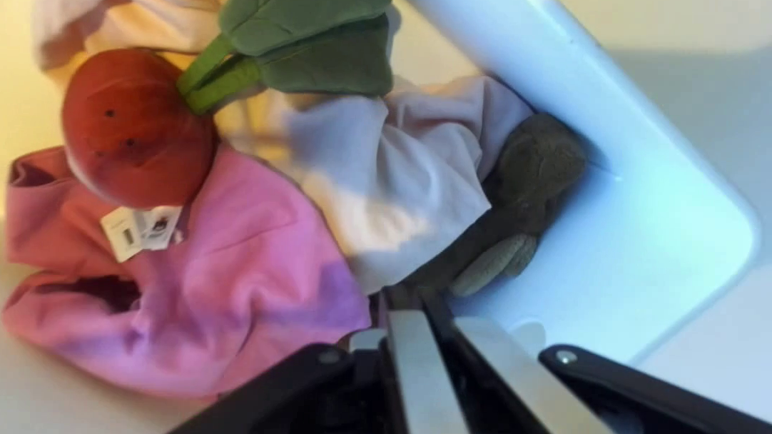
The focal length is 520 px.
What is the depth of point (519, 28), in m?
0.215
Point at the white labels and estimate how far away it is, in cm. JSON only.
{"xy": [140, 233], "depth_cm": 30.1}
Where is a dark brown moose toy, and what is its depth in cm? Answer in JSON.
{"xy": [536, 160], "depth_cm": 28.0}
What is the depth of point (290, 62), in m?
0.256
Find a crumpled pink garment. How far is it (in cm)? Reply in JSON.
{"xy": [258, 275], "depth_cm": 27.0}
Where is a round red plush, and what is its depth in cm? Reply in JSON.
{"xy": [137, 133], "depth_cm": 24.3}
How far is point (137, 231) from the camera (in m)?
0.307
